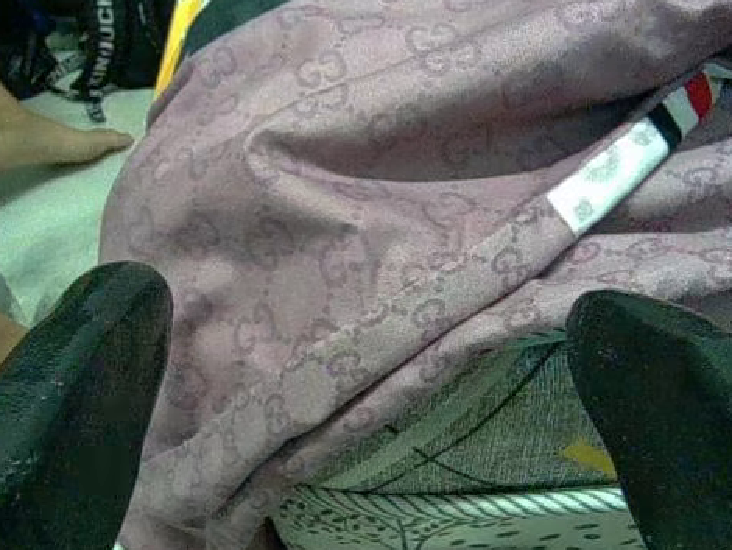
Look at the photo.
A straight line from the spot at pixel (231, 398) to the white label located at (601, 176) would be 0.120 meters long.
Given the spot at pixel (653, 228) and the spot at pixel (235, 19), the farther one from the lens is the spot at pixel (235, 19).
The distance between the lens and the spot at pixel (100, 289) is 0.083 meters.
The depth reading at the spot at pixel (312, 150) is 0.172 meters.
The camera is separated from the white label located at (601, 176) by 0.168 meters.
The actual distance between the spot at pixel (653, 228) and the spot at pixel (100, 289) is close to 0.151 meters.
